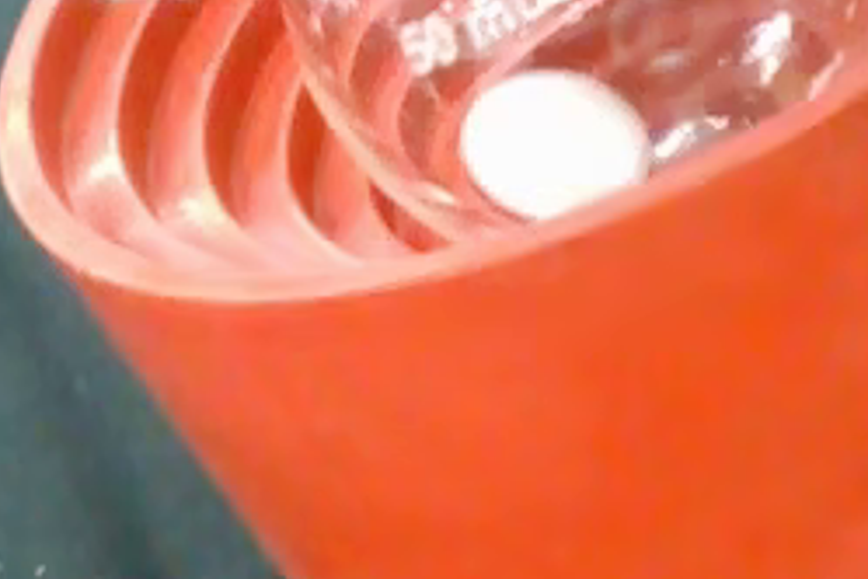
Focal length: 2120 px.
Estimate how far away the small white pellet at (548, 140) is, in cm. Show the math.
Real size ≈ 1.3 cm
Edges: (467, 171), (634, 109)
Size in the image = √((634 − 467)² + (171 − 109)²) = 178 px
Depth = focal length × real size / size in the image = 2120 × 1.3 / 178 = 15.5 cm
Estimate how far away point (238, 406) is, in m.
0.143
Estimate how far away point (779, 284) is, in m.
0.123
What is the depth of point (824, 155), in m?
0.118
